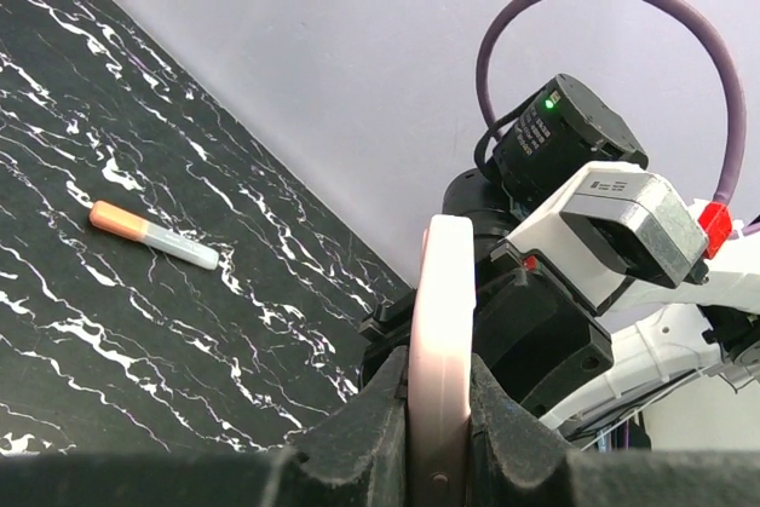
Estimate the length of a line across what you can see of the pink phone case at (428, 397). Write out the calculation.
Real size ≈ 1.1 cm
Opposite edges: (408, 397), (467, 399)
Size in the image = √((467 - 408)² + (399 - 397)²) = 59 px
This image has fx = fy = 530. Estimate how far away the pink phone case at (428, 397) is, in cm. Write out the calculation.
Depth = focal length · real size / size in the image = 530 · 1.1 / 59 = 9.9 cm
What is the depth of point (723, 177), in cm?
23.0
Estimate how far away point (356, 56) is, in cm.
69.6
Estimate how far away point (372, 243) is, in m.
0.794
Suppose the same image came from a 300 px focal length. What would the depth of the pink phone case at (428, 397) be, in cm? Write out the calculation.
Depth = focal length · real size / size in the image = 300 · 1.1 / 59 = 5.6 cm
